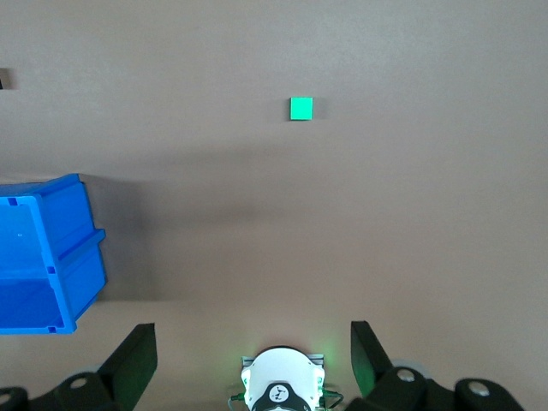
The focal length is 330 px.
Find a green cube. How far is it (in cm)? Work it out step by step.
Position in the image: (301, 104)
Edge pixels: (301, 97), (301, 120)
Span in pixels = 120 - 97 = 23 px
Real span ≈ 3.7 cm
Depth = focal length · real span / span in pixels = 330 · 3.7 / 23 = 53.1 cm
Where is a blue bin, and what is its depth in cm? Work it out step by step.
Position in the image: (52, 270)
Edge pixels: (53, 180), (53, 332)
Span in pixels = 332 - 180 = 152 px
Real span ≈ 26.2 cm
Depth = focal length · real span / span in pixels = 330 · 26.2 / 152 = 56.9 cm
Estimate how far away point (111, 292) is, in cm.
71.5
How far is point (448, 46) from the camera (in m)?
0.52
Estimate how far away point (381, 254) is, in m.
0.65
